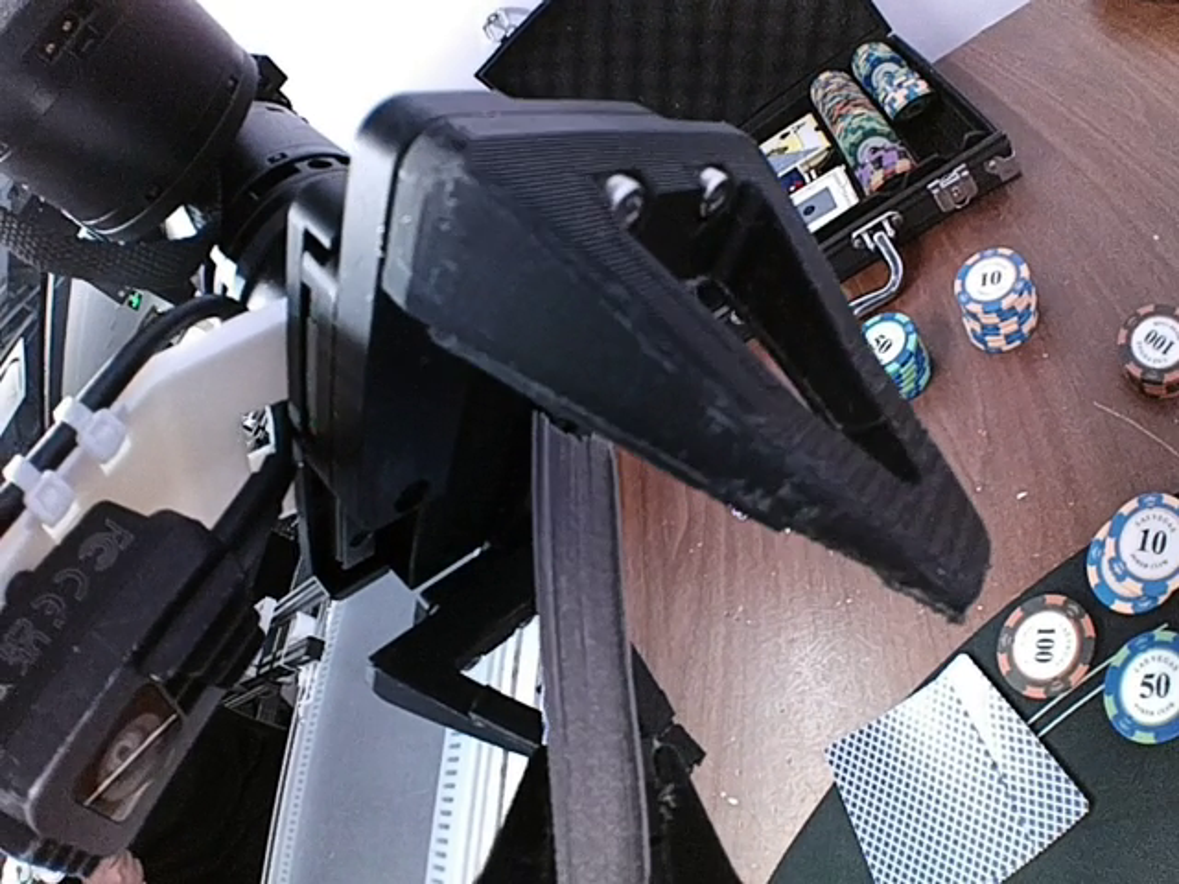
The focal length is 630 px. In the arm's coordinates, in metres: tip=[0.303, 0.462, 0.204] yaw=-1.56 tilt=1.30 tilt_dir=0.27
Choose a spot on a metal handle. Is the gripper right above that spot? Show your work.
Metal handle: at (894, 275)
Where the gripper would land: (936, 820)
Error right in the picture ≈ 0.080 m, after correcting for the viewing angle (in raw pixels, the point is left of the landing spot)
Error up in the picture ≈ 0.267 m
Picture right, in the arm's axes = (cos(yaw), sin(yaw)) = (cos(-1.56), sin(-1.56)) = (0.011, -1.000)
Picture up, in the arm's axes = (-sin(yaw), cos(yaw)) = (1.000, 0.011)
Move = error right · picture right + error up · picture up = 0.080 · (0.011, -1.000) + 0.267 · (1.000, 0.011) = (0.268, -0.077) m
New position = tip + move = (0.303, 0.462) + (0.268, -0.077) = (0.571, 0.385) m
Distance to move = √(0.268² + (-0.077)²) = 0.279 m
Lined up (within 0.02 m)? 0.279 ≥ 0.02, so no
